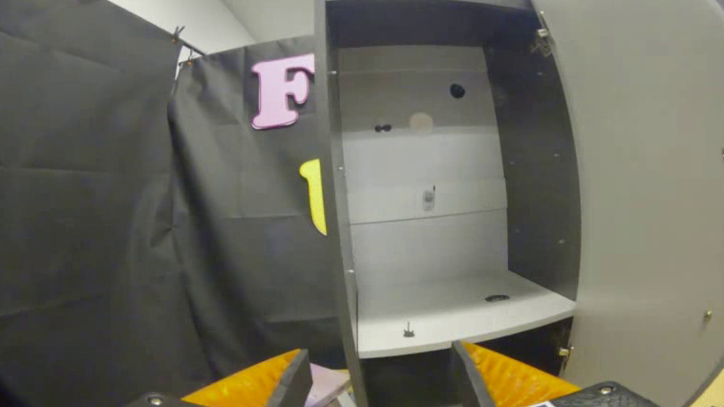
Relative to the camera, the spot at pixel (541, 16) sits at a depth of 38.1cm.
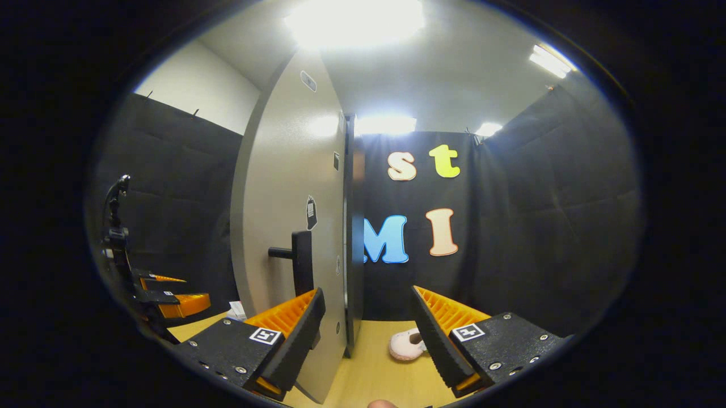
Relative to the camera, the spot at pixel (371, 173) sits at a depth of 118.1cm.
